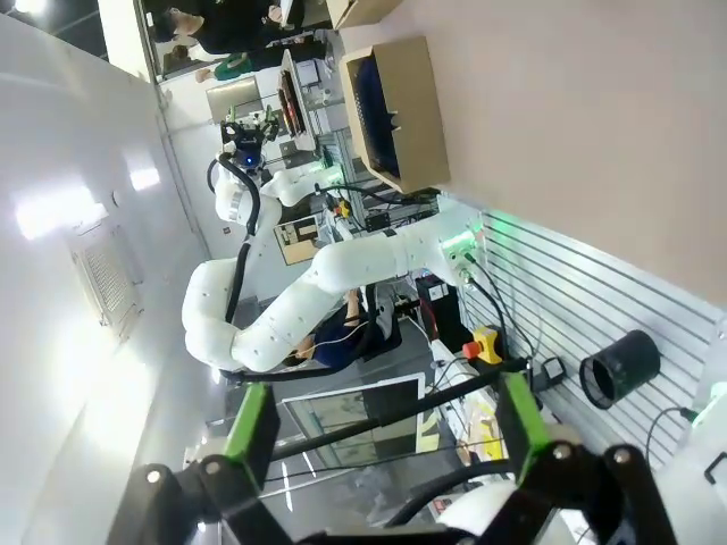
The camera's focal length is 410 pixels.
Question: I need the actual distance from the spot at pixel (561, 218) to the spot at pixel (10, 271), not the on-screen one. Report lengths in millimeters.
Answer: 2410

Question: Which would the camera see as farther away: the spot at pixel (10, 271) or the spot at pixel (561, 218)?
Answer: spot at pixel (10, 271)

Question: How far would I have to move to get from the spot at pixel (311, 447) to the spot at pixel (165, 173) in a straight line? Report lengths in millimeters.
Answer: 5532

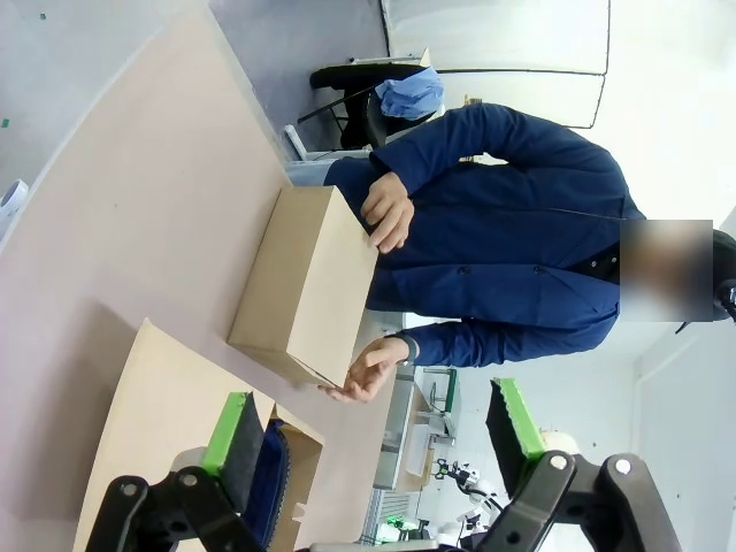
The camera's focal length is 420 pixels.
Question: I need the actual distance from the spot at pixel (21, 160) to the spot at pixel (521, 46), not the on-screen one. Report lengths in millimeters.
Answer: 3483

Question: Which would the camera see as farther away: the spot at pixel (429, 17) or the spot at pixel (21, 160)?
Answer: spot at pixel (429, 17)

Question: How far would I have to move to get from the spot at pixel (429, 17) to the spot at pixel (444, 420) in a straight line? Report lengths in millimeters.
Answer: 3086

